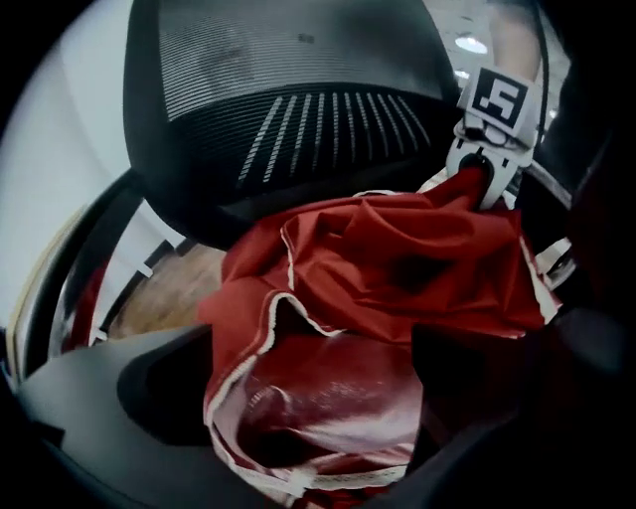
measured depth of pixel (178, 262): 960mm
